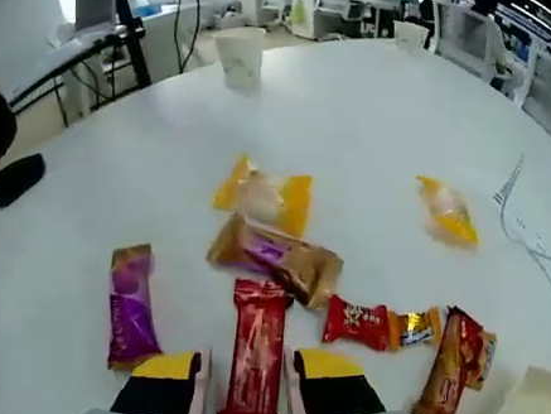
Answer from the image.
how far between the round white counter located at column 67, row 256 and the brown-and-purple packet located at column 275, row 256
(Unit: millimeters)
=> roughly 184 millimeters
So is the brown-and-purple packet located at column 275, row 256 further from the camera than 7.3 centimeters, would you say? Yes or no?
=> yes
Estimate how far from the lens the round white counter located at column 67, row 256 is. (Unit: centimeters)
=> Close to 18.0 centimeters.
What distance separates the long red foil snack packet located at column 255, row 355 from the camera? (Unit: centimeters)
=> I'd estimate 13.1 centimeters.
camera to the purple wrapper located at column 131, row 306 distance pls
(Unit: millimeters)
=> It's 144 millimeters away.
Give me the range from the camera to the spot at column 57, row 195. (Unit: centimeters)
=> About 23.1 centimeters.
